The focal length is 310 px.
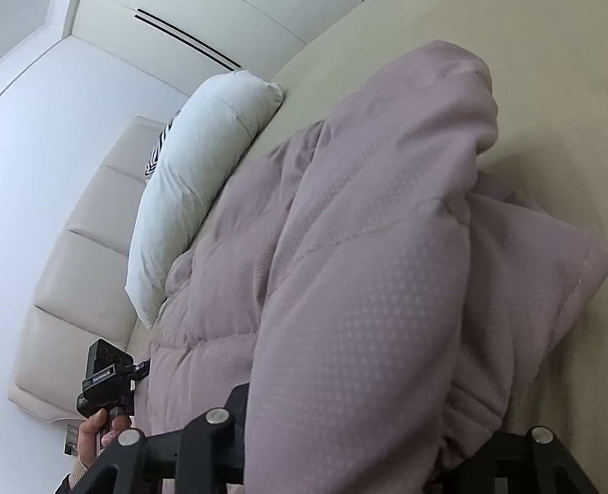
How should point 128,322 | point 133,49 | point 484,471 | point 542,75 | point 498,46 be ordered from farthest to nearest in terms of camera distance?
1. point 133,49
2. point 128,322
3. point 498,46
4. point 542,75
5. point 484,471

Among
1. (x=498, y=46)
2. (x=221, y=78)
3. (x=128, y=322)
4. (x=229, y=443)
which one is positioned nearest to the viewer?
(x=229, y=443)

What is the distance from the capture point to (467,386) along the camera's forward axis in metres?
0.060

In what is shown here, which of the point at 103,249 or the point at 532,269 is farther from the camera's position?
the point at 103,249

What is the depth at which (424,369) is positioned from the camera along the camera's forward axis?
0.051 meters

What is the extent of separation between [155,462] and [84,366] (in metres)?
1.432

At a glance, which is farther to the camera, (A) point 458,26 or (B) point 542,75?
(A) point 458,26

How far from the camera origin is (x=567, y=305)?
0.068 meters

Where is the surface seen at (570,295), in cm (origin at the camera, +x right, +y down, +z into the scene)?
(8.3, 1.3, 6.8)

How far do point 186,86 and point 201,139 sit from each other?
1680 millimetres

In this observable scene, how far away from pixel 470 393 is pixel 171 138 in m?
0.959

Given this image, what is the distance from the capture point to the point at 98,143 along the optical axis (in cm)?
159.0

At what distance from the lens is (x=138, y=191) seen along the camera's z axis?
1499 mm

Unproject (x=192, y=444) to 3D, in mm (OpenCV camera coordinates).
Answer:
(-30, 50, 64)

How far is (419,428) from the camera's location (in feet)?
0.160

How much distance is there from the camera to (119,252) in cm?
133.5

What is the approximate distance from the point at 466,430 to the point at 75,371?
1.499m

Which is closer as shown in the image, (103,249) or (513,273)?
(513,273)

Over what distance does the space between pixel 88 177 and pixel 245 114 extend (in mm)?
1350

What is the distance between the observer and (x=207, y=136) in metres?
0.784

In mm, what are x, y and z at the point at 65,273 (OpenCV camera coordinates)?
(-1137, 87, 1136)

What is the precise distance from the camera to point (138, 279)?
0.853 meters

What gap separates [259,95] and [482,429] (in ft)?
2.899
